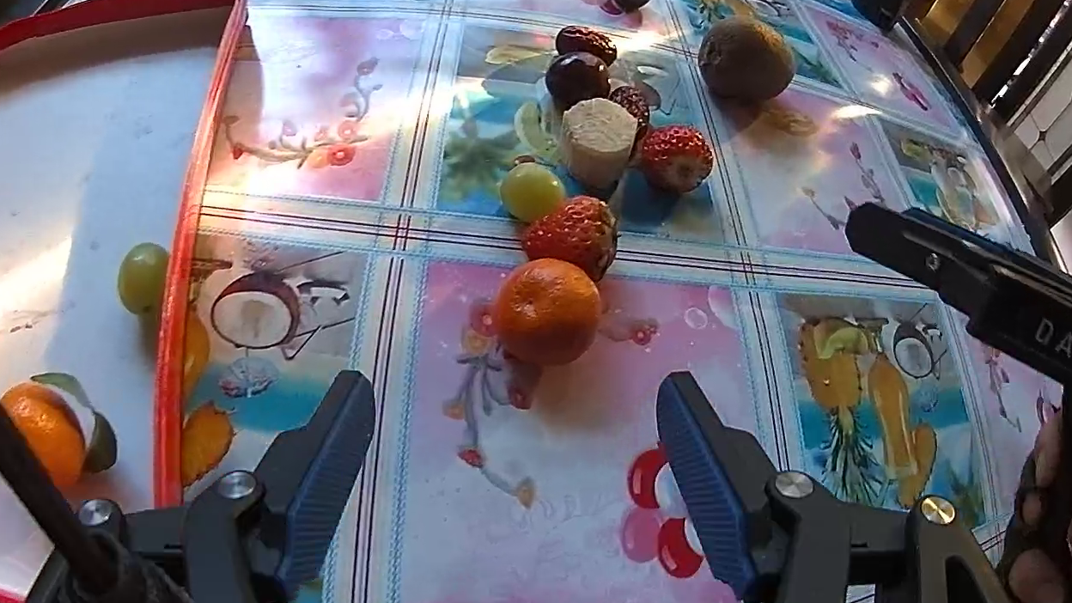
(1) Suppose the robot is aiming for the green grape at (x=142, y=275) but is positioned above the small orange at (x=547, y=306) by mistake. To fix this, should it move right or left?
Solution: left
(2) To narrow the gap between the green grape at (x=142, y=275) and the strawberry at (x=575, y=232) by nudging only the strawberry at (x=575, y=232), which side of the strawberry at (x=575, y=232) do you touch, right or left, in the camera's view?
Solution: right
